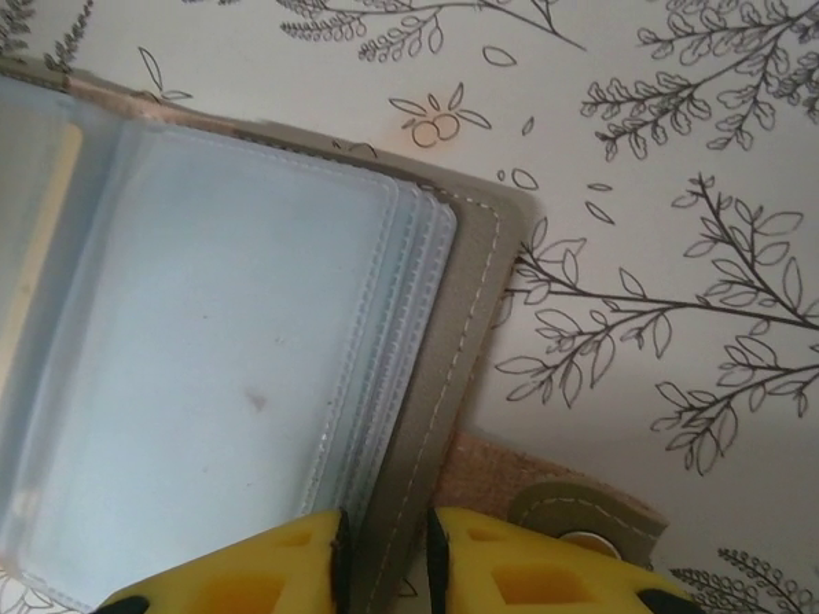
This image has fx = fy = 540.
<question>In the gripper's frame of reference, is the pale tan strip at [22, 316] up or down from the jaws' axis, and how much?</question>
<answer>Move the gripper 2.9cm up.</answer>
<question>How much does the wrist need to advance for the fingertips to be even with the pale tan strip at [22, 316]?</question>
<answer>2.9cm in the pointing direction.</answer>
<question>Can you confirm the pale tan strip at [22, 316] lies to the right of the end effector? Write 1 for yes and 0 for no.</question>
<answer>0</answer>
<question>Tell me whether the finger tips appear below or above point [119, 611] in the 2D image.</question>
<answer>In the 2D image, the finger tips are above point [119, 611].</answer>
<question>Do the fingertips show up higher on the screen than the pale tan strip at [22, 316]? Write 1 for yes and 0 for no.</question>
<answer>0.</answer>
